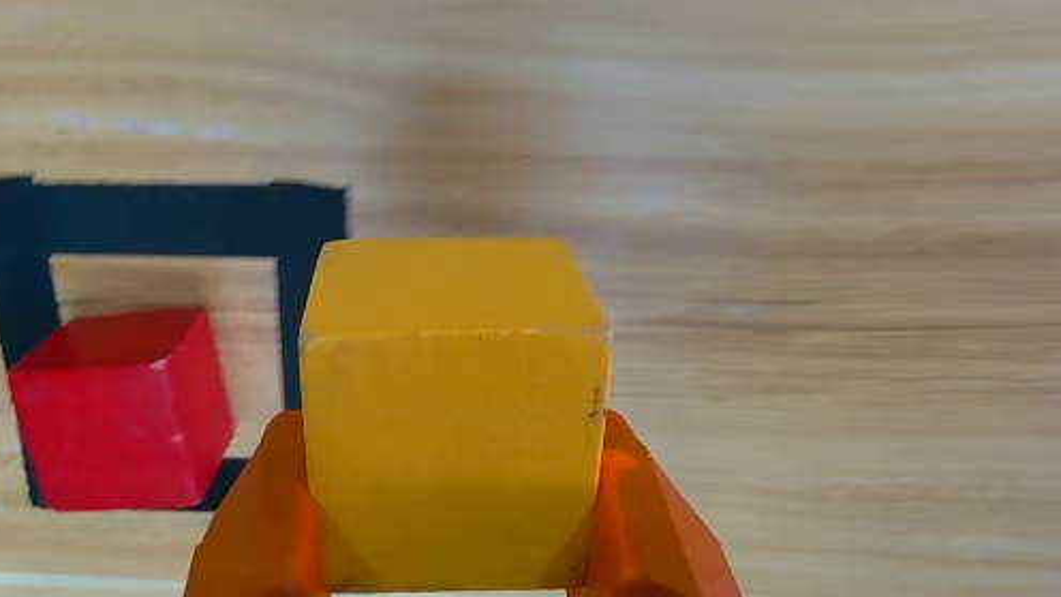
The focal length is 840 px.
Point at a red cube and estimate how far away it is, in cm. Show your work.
Position in the image: (122, 409)
Opposite edges: (19, 428), (227, 400)
Size in pixels = √((227 - 19)² + (428 - 400)²) = 210 px
Real size ≈ 5.4 cm
Depth = focal length · real size / size in pixels = 840 · 5.4 / 210 = 21.6 cm
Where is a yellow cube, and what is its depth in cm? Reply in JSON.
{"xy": [454, 411], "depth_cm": 11.0}
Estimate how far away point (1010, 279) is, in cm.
21.5
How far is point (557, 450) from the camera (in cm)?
11.2
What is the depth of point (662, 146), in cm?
20.6
